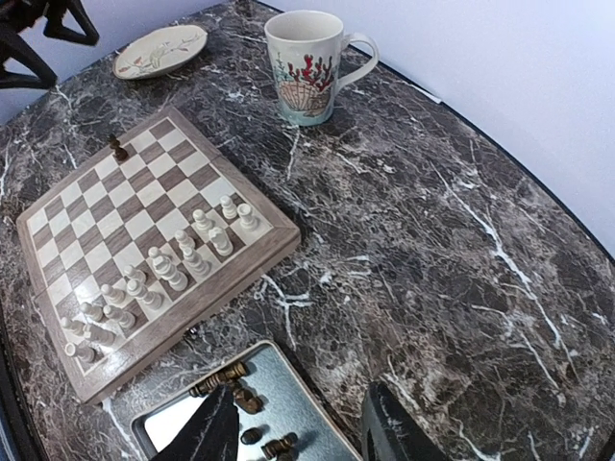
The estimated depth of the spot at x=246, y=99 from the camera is 47.3 cm.
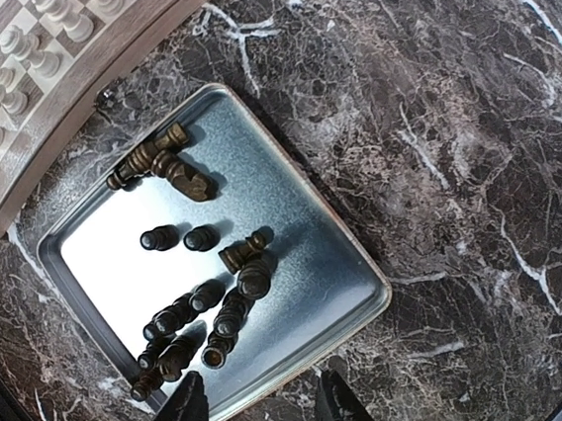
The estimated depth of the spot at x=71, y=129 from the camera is 19.2 cm.
